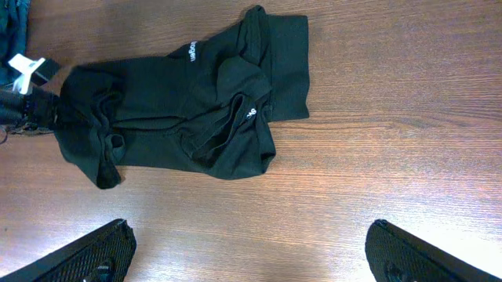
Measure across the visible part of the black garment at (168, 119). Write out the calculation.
Physical span ≈ 44.4 cm
Opposite edges: (64, 155), (308, 73)
Span in pixels = √((308 − 64)² + (155 − 73)²) = 257 px
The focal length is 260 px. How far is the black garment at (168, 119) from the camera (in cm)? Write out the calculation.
Distance from the camera = focal length × physical span / span in pixels = 260 × 44.4 / 257 = 44.9 cm
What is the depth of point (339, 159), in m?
0.388
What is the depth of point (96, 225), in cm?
48.4
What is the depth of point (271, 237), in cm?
40.3
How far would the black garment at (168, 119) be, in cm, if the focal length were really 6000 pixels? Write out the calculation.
Distance from the camera = focal length × physical span / span in pixels = 6000 × 44.4 / 257 = 1036.6 cm
